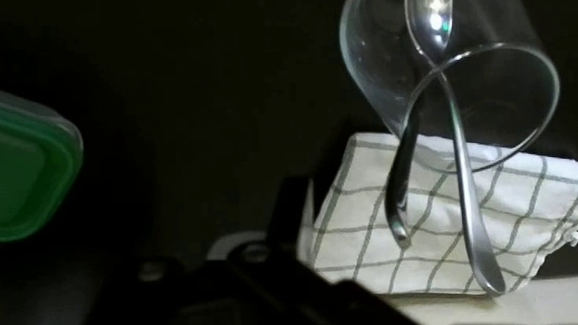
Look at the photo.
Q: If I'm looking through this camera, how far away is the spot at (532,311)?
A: Depth: 52.6 cm.
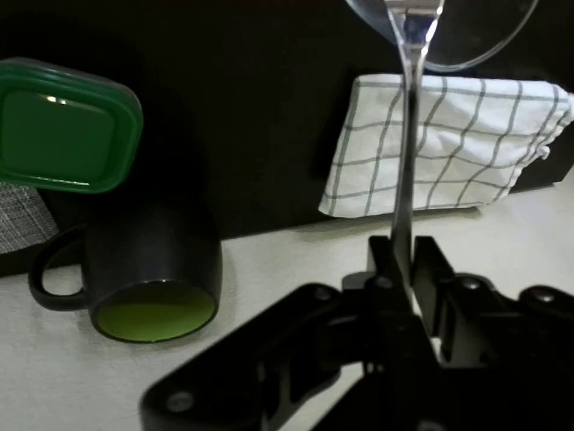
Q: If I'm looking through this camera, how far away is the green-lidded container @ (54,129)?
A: Depth: 28.1 cm.
